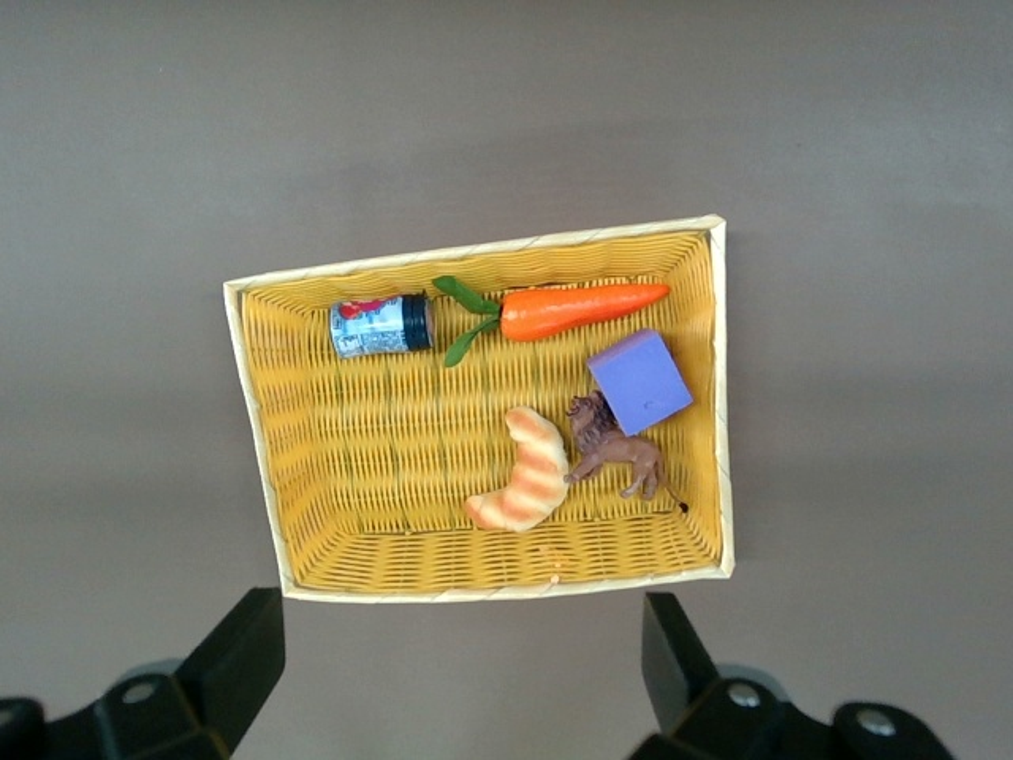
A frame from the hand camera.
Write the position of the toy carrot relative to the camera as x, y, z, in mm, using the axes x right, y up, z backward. [56, 60, -501]
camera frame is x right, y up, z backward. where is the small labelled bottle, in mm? [-107, 45, -496]
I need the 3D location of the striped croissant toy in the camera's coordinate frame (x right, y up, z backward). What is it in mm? [12, -81, -532]
